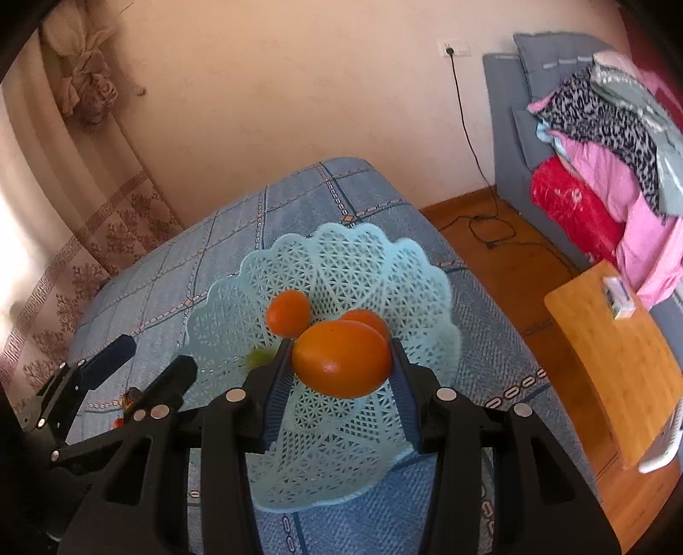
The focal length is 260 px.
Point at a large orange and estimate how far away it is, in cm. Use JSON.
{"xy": [342, 359], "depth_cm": 9.8}
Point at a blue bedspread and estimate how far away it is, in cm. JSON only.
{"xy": [148, 303], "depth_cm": 36.7}
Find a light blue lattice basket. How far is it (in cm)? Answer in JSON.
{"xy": [335, 448], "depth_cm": 13.6}
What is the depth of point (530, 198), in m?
1.028
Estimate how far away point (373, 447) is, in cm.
12.1
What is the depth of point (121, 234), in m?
0.684
